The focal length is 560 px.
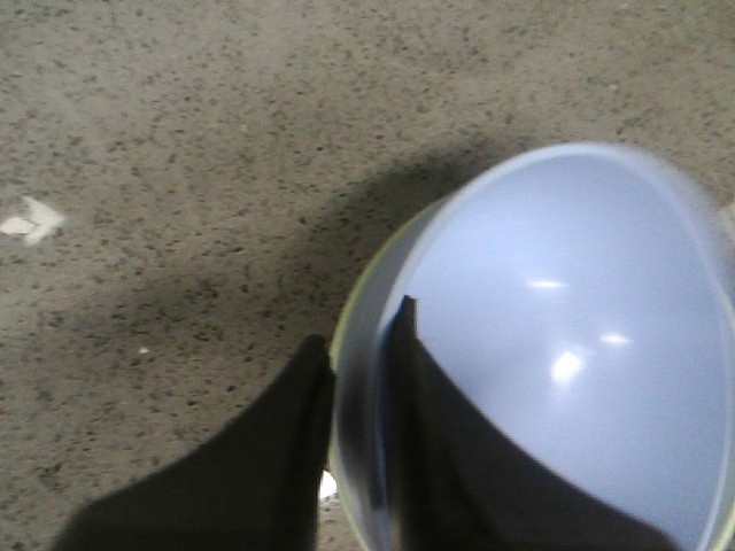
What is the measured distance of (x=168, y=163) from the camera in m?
0.207

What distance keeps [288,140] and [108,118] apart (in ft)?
0.213

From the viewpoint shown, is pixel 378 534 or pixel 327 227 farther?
pixel 327 227

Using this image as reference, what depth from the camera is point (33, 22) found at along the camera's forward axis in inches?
8.15

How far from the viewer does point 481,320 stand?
0.174 metres

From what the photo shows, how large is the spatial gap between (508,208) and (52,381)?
15.7 cm

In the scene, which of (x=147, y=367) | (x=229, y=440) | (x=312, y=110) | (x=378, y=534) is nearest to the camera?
(x=229, y=440)

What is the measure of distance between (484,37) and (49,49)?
0.169m

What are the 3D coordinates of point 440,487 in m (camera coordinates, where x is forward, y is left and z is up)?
(0.069, -0.009, -0.029)

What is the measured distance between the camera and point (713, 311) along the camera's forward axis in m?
0.166

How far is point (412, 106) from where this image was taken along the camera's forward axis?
0.229m

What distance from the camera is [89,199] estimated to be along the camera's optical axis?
0.655 ft

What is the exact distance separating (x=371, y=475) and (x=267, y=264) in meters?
0.111

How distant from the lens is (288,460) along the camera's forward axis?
70 mm

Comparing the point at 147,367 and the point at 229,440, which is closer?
the point at 229,440

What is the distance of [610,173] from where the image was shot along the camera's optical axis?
149 mm

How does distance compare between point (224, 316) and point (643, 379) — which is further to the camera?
point (224, 316)

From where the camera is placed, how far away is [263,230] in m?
0.209

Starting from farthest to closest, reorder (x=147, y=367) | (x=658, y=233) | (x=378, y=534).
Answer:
1. (x=147, y=367)
2. (x=658, y=233)
3. (x=378, y=534)

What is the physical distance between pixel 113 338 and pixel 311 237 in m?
0.077

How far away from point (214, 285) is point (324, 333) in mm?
43

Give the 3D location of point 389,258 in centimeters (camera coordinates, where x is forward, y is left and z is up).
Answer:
(16.8, -0.6, -0.3)

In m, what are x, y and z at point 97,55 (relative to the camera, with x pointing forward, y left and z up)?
(0.209, 0.100, 0.072)
